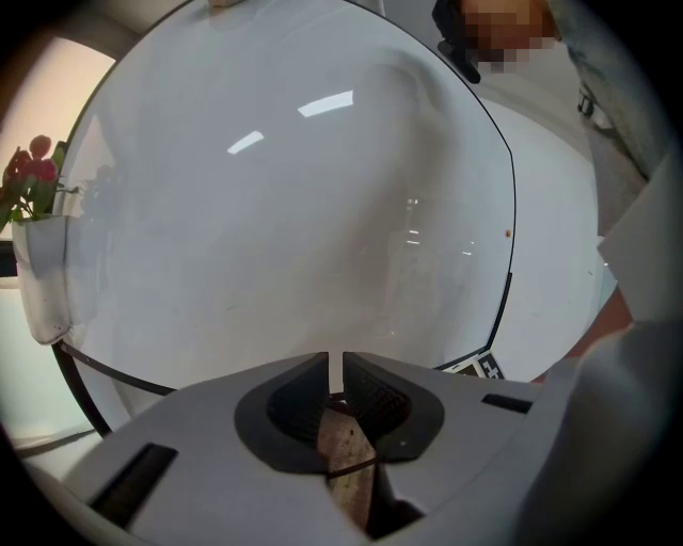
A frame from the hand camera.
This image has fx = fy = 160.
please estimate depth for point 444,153 8.8 in
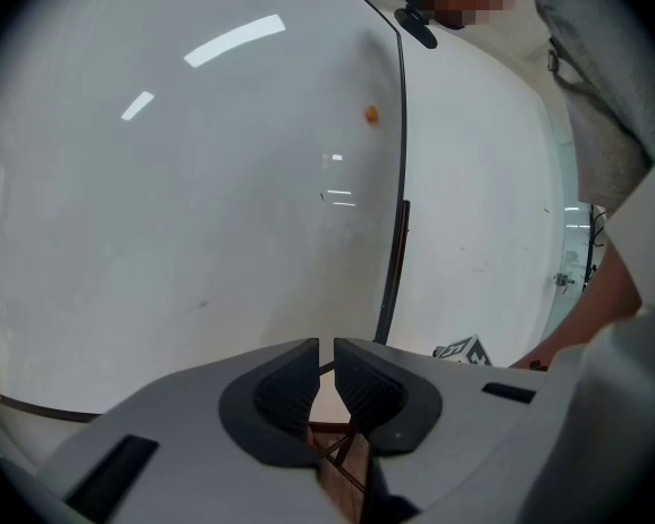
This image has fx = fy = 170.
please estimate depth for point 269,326 7.8 in
